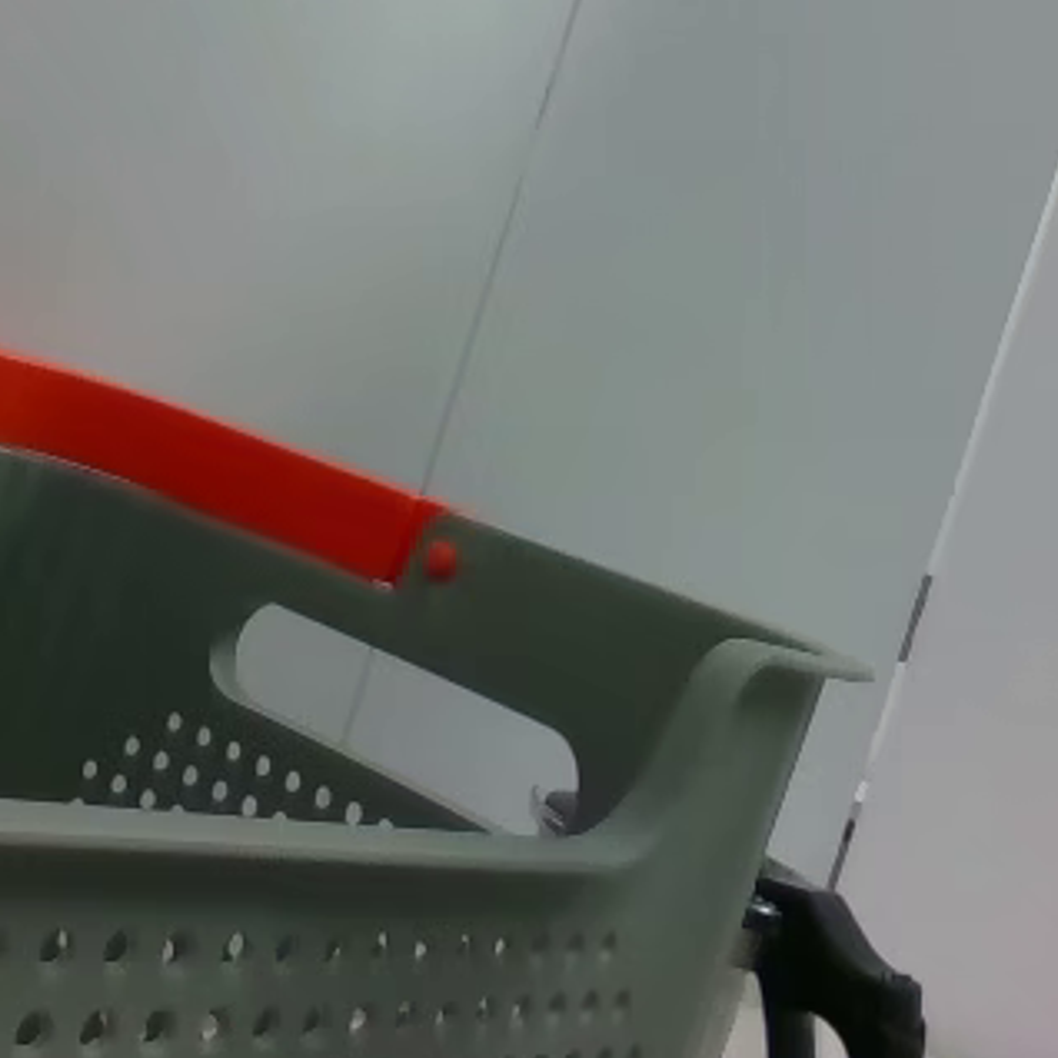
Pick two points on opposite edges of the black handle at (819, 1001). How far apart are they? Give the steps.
True size ~ 4.1 cm
Edge pixels: (764, 1007), (920, 992)
Apparent size = sqrt((920 - 764)**2 + (1007 - 992)**2) = 157 px
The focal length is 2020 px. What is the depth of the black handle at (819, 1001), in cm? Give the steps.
Depth = focal length * true size / apparent size = 2020 * 4.1 / 157 = 52.8 cm
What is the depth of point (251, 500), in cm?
50.9
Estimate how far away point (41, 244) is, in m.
0.541
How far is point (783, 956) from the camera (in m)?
0.543
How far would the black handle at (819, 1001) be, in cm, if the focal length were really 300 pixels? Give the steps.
Depth = focal length * true size / apparent size = 300 * 4.1 / 157 = 7.8 cm
